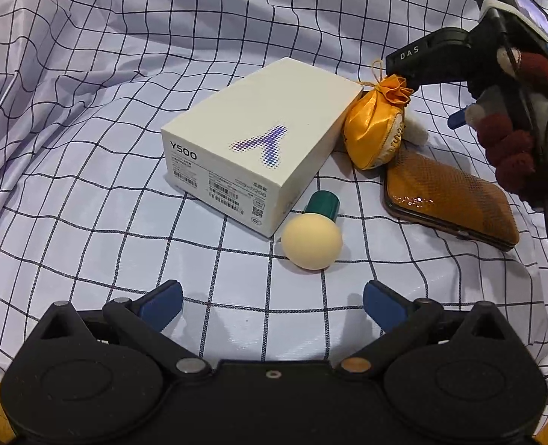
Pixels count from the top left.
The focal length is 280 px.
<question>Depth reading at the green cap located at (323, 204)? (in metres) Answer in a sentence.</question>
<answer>It's 0.190 m away.</answer>
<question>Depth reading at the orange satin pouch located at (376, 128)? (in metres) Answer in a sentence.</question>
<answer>It's 0.197 m away.</answer>
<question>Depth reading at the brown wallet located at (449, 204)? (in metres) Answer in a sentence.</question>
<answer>It's 0.206 m away.</answer>
